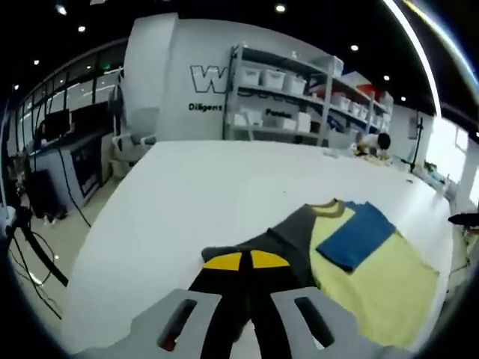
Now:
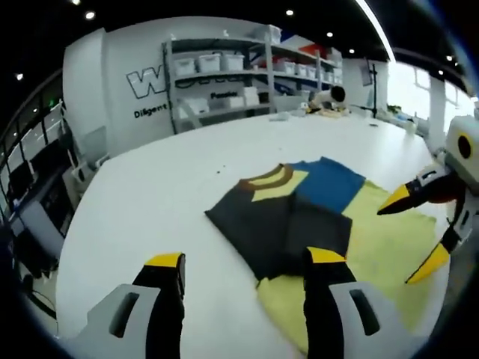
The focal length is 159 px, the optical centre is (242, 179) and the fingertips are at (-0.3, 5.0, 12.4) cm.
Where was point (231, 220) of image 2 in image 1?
[291, 240]
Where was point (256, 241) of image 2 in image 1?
[305, 264]
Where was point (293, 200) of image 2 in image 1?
[340, 233]
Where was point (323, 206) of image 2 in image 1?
[360, 243]
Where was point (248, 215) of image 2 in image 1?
[306, 237]
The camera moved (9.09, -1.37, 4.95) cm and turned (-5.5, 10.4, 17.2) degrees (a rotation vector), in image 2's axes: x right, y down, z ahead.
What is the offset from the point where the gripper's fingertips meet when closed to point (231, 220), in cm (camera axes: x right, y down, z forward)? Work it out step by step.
In image 1: (291, 240)
Lens distortion: too large to triangulate
Depth by eye ≈ 24.7 cm
Right of the camera = (x - centre x) · depth / focal length = (231 - 242) · 24.7 / 159 = -1.7 cm
Down from the camera = (y - centre y) · depth / focal length = (220 - 179) · 24.7 / 159 = 6.4 cm
Offset = (right, down, depth) - fingertips = (-1.7, 6.4, 24.7) - (-0.3, 5.0, 12.4) = (-1.4, 1.4, 12.3) cm
Would the fingertips close on that exact spot? no
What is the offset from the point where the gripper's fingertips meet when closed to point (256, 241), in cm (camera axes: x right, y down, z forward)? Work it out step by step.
In image 1: (305, 264)
Lens distortion: too large to triangulate
Depth by eye ≈ 20.7 cm
Right of the camera ≈ 1.9 cm
Down from the camera ≈ 8.5 cm
Offset = (right, down, depth) - fingertips = (1.9, 8.5, 20.7) - (-0.3, 5.0, 12.4) = (2.2, 3.5, 8.3) cm
Would the fingertips close on that exact spot? no
